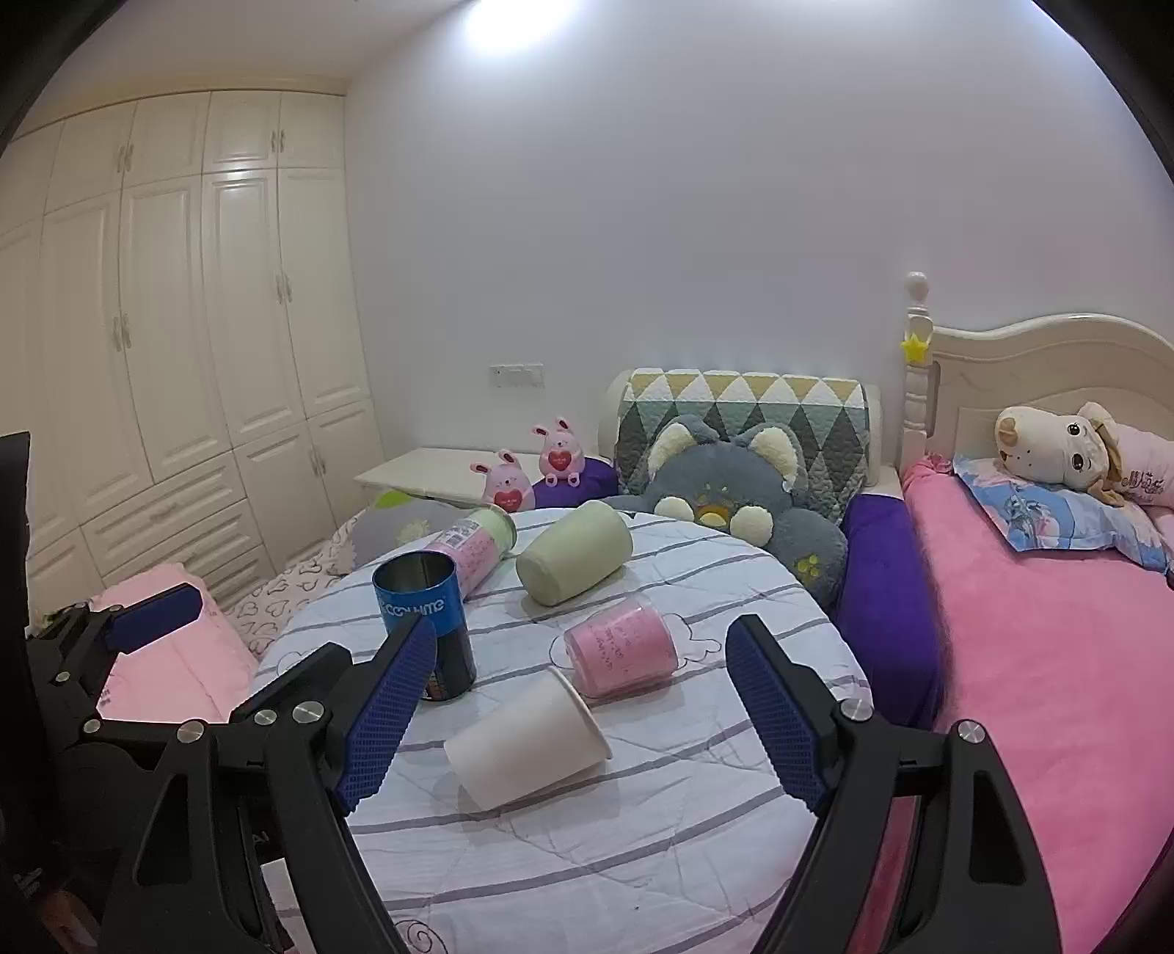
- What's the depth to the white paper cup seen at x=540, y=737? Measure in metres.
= 0.226
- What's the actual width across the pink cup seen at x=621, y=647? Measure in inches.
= 2.8
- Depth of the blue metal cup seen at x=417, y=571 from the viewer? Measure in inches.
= 13.2
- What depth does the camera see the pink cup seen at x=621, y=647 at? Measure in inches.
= 11.7
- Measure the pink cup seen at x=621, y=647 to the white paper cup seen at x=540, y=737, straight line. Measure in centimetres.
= 9.2
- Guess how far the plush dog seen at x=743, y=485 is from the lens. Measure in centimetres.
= 90.3
